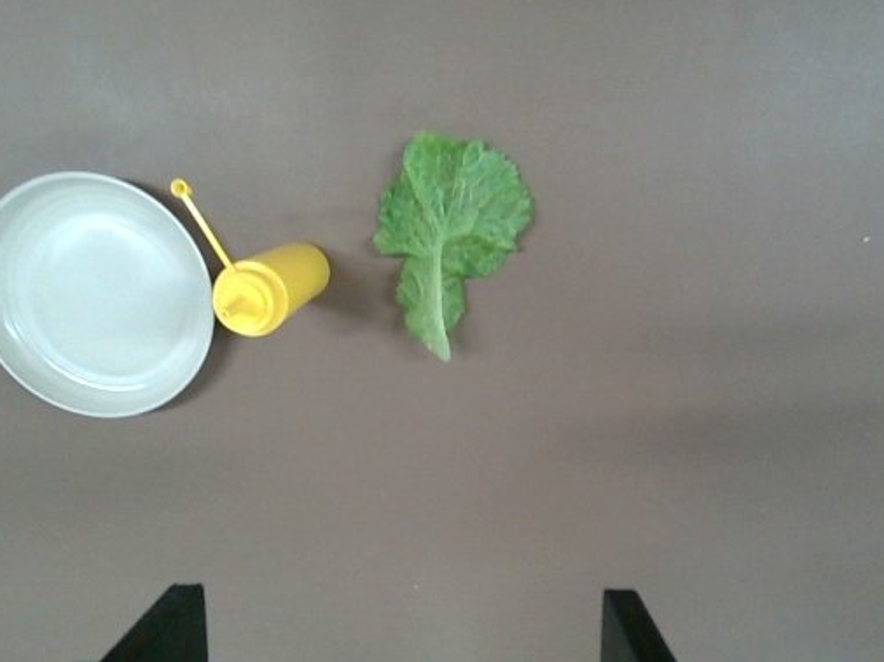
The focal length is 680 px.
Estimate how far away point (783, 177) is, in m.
0.530
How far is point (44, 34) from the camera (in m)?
0.516
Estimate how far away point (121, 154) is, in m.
0.537
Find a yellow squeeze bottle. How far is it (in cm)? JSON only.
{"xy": [268, 287], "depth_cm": 41.1}
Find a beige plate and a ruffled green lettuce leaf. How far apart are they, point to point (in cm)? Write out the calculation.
Beige plate: pixel (82, 294), depth ≈ 56.0 cm
Ruffled green lettuce leaf: pixel (451, 224), depth ≈ 52.4 cm
Gap in the image plane ≈ 31.2 cm
Depth gap = 56.0 - 52.4 = 3.6 cm
Distance = √(gap in the image plane² + depth gap²) = √(31.2² + 3.6²) = 31.4 cm
